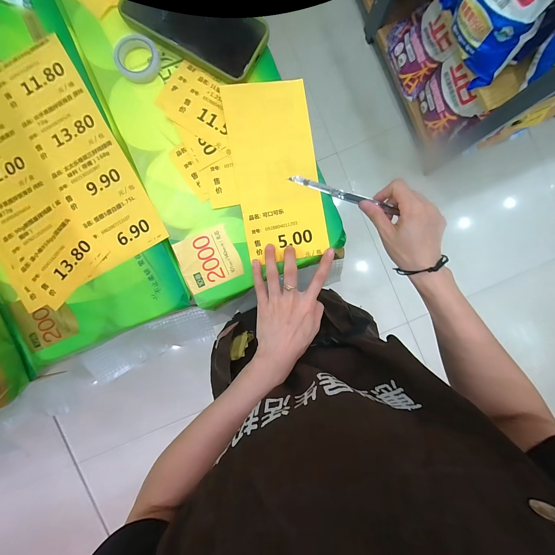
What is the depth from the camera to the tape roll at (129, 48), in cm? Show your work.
Edges: (137, 33), (137, 84)
Physical span parallel to the image plane ≈ 6.3 cm
Apparent span = 84 - 33 = 51 px
Focal length ≈ 240 px
Depth = focal length · physical span / apparent span = 240 · 6.3 / 51 = 29.6 cm
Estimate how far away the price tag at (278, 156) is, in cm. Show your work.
Edges: (252, 83), (281, 261)
Physical span parallel to the image plane ≈ 23.2 cm
Apparent span = √((281 - 252)² + (261 - 83)²) = 180 px
Depth = focal length · physical span / apparent span = 240 · 23.2 / 180 = 30.9 cm
